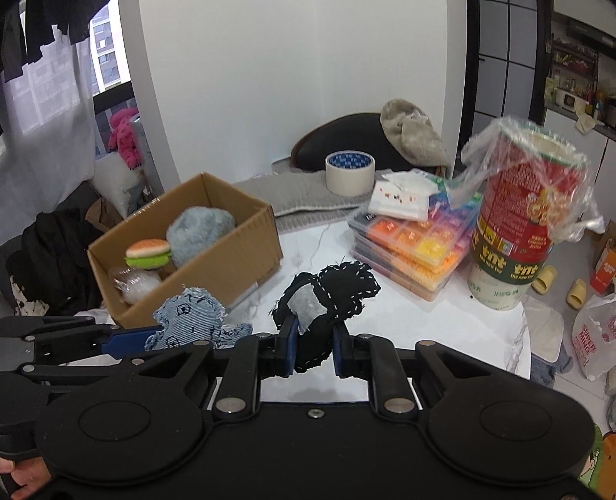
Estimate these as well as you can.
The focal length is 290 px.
Input: Two claims: the tape roll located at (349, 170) is to the left of the fluffy grey-blue plush, or the tape roll is to the right of the fluffy grey-blue plush, from the camera's view. Which direction appears in the true claim: left or right?
[1] right
[2] left
Output: 1
Input: With 12 o'clock as straight ahead, which is closer to the direction of the fluffy grey-blue plush for a viewer in front of the camera looking back at it: 9 o'clock or 3 o'clock?
[1] 9 o'clock
[2] 3 o'clock
Output: 2
